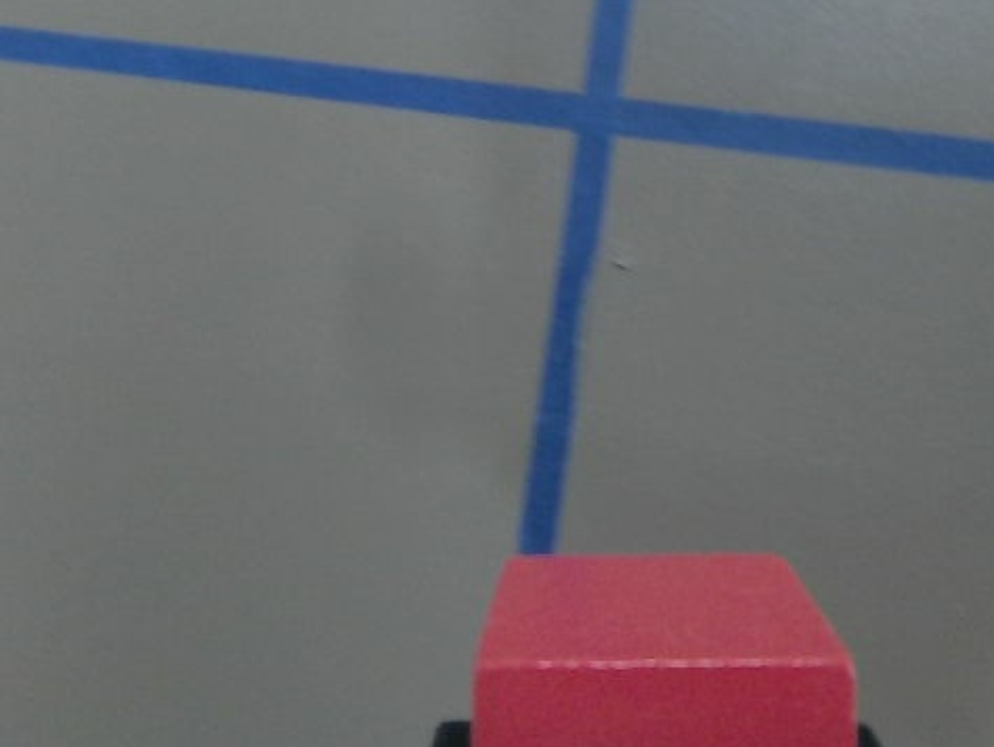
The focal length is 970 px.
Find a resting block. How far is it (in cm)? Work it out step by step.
Pixel: (609, 651)
Endpoints: (479, 652), (846, 652)
Span in pixels = 846 - 479 = 367 px
Physical span ~ 4.9 cm
Distance = focal length * physical span / span in pixels = 970 * 4.9 / 367 = 13.0 cm
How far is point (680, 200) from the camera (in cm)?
24.9
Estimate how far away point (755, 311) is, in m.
0.244
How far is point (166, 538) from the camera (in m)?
0.262
